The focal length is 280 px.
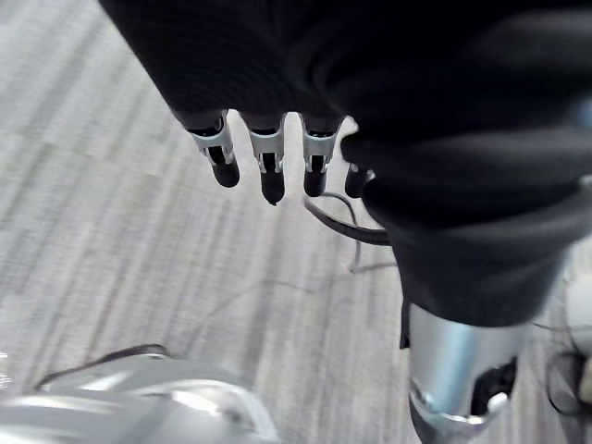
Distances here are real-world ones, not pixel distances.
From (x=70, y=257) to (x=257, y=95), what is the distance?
0.579m

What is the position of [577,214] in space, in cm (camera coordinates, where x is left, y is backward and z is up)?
(-6.2, -6.3, 0.4)

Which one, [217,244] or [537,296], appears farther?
[217,244]

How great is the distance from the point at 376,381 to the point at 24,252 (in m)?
0.726

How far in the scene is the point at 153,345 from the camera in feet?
1.642

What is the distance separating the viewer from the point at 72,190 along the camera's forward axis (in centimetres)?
51.9

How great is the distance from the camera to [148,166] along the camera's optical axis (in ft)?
1.878

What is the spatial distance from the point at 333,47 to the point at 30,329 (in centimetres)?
63.4

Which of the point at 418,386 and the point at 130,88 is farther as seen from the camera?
the point at 130,88

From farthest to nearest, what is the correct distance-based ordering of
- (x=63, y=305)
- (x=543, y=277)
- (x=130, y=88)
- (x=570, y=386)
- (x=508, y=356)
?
(x=570, y=386) > (x=130, y=88) > (x=63, y=305) > (x=508, y=356) > (x=543, y=277)

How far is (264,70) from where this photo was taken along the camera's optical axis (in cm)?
7.0

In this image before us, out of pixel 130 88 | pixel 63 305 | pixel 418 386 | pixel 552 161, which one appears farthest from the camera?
pixel 130 88

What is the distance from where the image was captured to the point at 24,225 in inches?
19.05

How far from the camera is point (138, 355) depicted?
1.601 feet

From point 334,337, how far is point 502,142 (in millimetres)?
627

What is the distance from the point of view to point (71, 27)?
1.953 ft

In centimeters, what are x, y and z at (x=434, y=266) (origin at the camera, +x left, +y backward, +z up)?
(-4.0, -8.5, -1.1)

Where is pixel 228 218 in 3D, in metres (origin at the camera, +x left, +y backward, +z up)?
(0.163, -0.603, 0.026)

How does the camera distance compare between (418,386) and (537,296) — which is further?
(418,386)

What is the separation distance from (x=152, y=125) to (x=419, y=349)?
663 millimetres

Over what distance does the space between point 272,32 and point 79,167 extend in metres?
0.639

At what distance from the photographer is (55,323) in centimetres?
46.5

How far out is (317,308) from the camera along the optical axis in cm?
62.4
